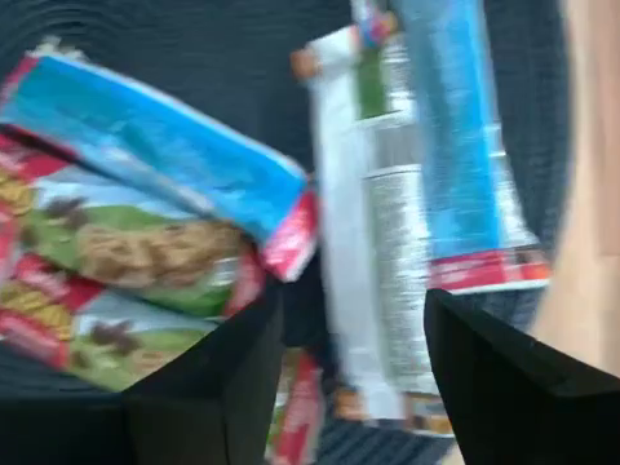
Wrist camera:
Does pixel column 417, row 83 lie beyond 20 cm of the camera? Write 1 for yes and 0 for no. 0
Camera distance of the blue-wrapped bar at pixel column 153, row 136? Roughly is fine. approx. 14 cm
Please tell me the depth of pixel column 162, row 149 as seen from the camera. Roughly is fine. approx. 14 cm
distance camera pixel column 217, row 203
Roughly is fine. approx. 13 cm
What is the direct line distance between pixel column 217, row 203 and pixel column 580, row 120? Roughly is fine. approx. 13 cm
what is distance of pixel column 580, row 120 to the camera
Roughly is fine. approx. 15 cm
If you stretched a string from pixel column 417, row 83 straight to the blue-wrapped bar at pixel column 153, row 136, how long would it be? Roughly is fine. approx. 9 cm
